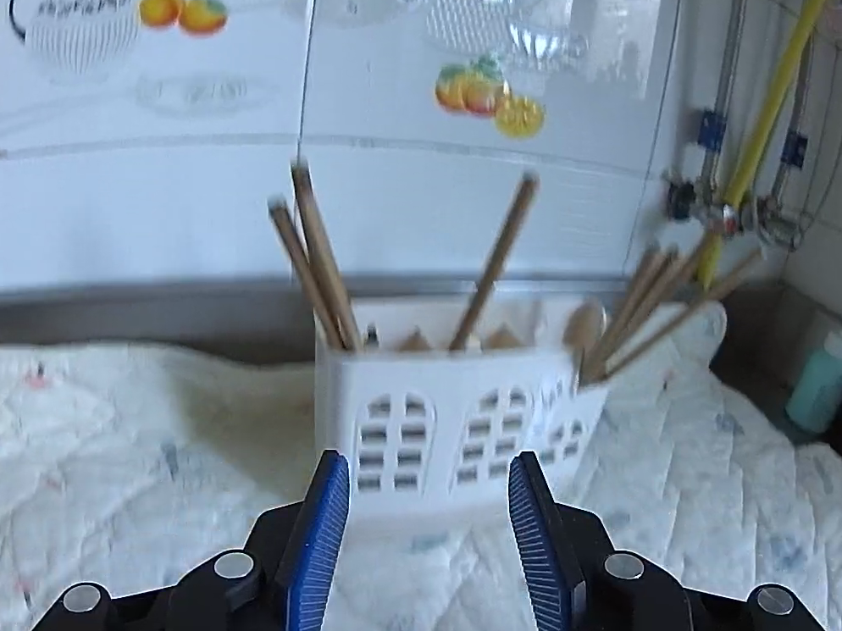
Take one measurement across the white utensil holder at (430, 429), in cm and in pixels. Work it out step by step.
Physical span ≈ 13.9 cm
Edges: (459, 297), (463, 511)
Apparent span = sqrt((463 - 459)^2 + (511 - 297)^2) = 214 px
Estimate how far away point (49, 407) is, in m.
0.33
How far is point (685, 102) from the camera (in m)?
0.44
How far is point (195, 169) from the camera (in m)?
0.34
